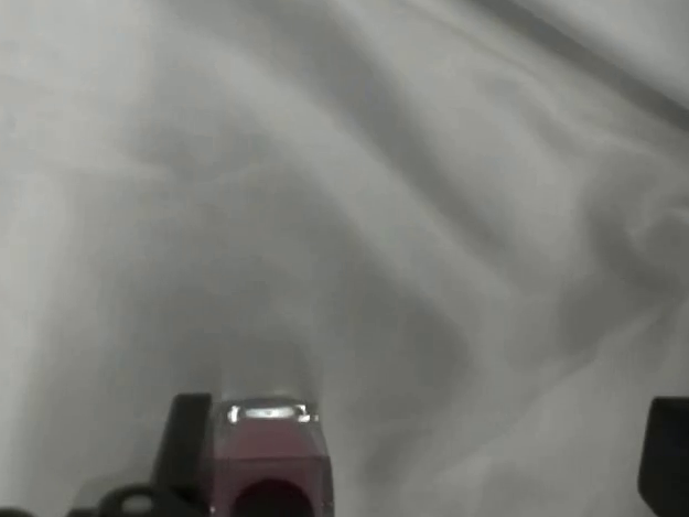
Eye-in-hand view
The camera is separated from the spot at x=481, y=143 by 201 millimetres.
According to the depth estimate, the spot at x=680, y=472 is 148 millimetres from the camera.
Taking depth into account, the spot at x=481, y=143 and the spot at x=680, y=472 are 89 millimetres apart.
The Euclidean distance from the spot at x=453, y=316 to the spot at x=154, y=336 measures 74 millimetres.
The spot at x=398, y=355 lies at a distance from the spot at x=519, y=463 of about 43 millimetres.
